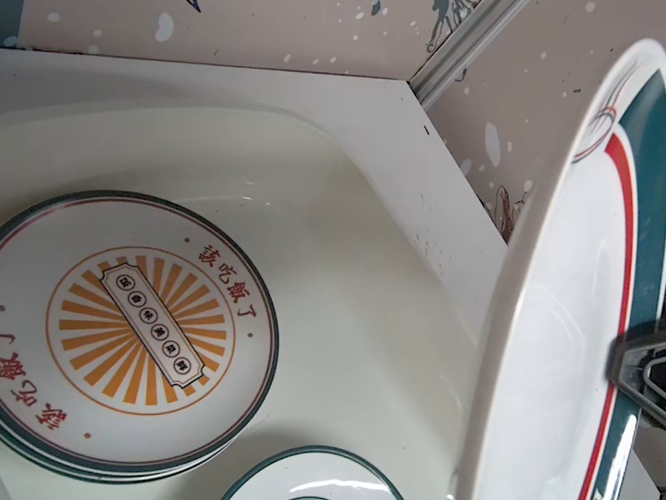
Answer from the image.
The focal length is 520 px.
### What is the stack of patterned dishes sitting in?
a white basin

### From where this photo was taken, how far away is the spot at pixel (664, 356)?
It's 18.9 centimetres away.

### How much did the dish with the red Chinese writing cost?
The photo can't tell me what it cost.

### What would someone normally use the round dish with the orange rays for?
serving food

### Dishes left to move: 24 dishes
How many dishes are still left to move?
There are 24 dishes left to move.

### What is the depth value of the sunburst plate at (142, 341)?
Approximately 37.2 centimetres.

